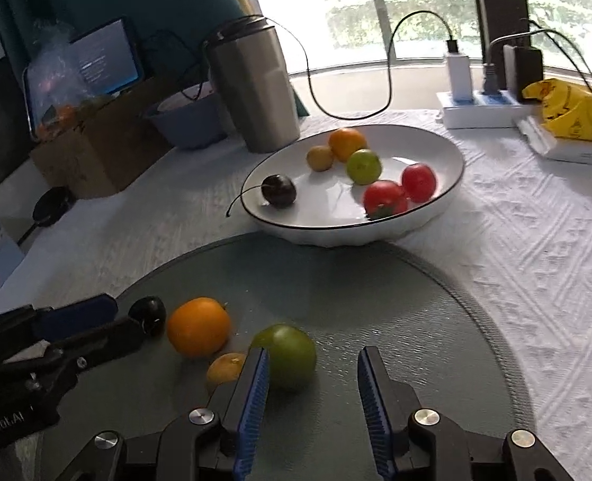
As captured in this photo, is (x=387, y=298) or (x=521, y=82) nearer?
(x=387, y=298)

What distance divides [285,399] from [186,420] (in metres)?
0.084

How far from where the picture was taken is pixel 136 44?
0.477 m

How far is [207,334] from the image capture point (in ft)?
0.538

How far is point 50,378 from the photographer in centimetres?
9.9

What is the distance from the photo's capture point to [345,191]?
26.0 centimetres

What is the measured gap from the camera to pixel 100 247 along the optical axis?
1.100ft

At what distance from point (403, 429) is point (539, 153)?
274 mm

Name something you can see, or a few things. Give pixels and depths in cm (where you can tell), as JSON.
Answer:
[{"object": "dark plum", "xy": [148, 312], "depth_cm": 19.3}, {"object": "power strip", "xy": [481, 109], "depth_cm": 29.7}, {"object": "yellow bag", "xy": [587, 111]}, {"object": "small yellow-brown fruit", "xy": [224, 368], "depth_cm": 14.1}, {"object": "round grey-green mat", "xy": [423, 305], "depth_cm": 16.3}, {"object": "white bowl", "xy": [423, 146], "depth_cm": 26.4}]

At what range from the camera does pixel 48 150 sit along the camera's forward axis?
431 millimetres

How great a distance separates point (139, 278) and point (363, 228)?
0.660 feet

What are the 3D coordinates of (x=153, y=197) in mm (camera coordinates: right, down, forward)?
(-184, -59, 392)

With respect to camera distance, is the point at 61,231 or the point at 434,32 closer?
the point at 61,231

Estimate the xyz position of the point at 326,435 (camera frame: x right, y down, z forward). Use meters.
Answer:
(0.013, 0.085, 0.125)

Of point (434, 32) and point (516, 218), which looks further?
point (434, 32)

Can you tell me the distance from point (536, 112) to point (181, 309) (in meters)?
0.389

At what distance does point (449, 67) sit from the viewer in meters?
0.314

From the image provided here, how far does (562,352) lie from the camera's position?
0.113 metres
